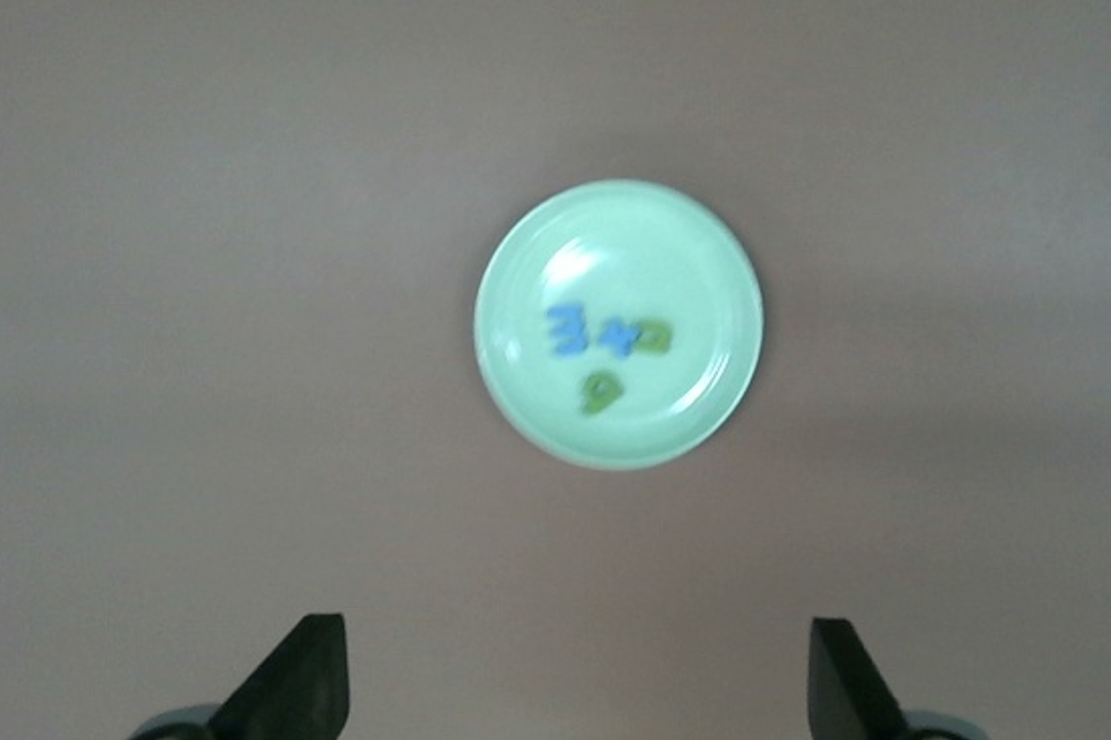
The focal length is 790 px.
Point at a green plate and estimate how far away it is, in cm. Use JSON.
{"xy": [617, 301], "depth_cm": 56.9}
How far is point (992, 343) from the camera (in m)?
0.566
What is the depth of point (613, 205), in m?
0.552
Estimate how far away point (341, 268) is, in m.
0.577
